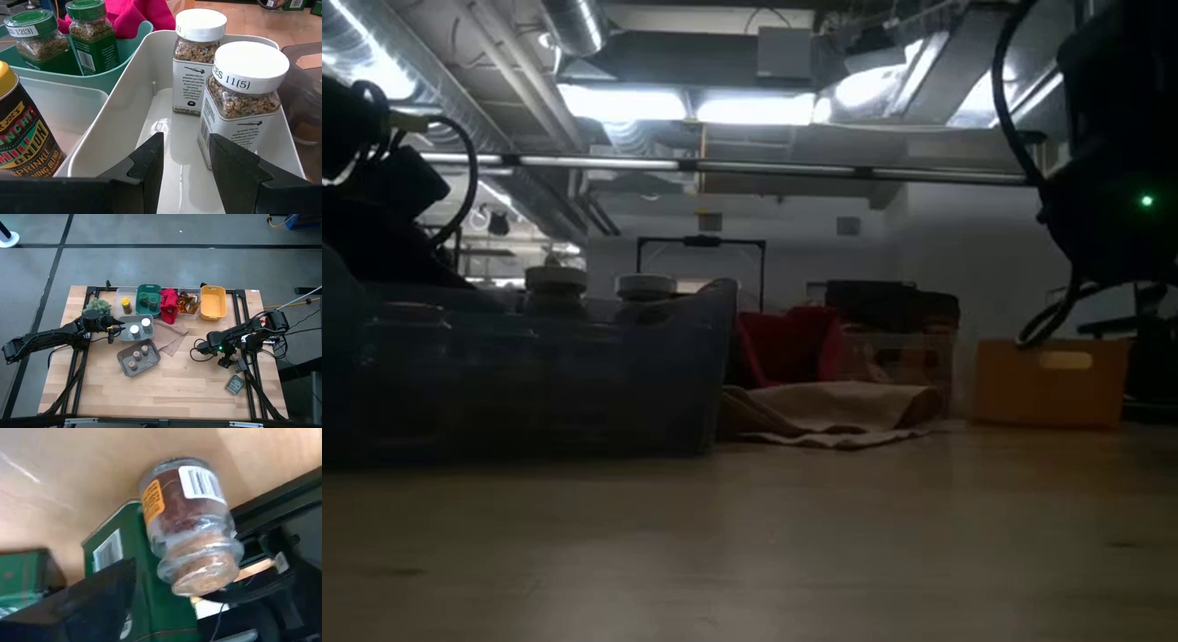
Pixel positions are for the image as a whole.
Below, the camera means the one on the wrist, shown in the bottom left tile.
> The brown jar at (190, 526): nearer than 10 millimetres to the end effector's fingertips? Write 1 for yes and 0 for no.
0
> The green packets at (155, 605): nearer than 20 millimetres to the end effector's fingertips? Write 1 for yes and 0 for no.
0
